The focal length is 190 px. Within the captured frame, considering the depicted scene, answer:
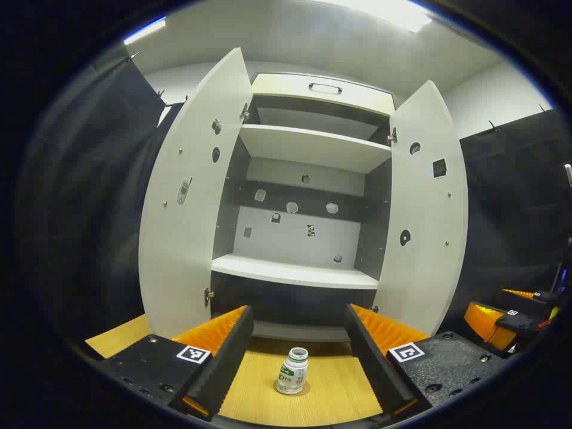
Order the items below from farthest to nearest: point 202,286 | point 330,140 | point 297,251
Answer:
1. point 297,251
2. point 330,140
3. point 202,286

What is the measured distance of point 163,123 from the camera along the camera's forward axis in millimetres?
921

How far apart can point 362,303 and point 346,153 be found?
571 mm

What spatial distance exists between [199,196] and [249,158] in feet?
1.49

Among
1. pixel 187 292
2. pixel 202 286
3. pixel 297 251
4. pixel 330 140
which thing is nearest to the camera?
pixel 187 292

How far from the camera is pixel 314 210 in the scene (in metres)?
0.76

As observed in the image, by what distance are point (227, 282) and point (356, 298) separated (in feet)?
1.49

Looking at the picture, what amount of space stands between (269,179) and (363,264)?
52.9 centimetres

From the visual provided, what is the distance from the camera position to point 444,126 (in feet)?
0.79

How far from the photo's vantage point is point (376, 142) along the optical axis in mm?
622

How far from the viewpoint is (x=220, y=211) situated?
0.54 m

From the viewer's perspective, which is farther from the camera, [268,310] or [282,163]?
[282,163]

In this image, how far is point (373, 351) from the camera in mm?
66

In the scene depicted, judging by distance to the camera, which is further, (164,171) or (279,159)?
(279,159)

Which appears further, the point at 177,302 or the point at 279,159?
the point at 279,159

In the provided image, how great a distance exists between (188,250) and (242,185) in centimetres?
45.1

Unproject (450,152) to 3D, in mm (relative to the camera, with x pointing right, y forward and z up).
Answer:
(299, 234, 134)

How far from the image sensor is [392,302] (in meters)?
0.35

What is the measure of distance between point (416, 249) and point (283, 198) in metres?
0.55

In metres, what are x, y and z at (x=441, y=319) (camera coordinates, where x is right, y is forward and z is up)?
(0.252, 0.186, -0.198)

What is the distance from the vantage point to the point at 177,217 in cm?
29.3

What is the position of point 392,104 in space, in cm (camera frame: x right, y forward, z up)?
(37.5, 50.3, 45.9)

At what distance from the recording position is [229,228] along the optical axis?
67.3 centimetres
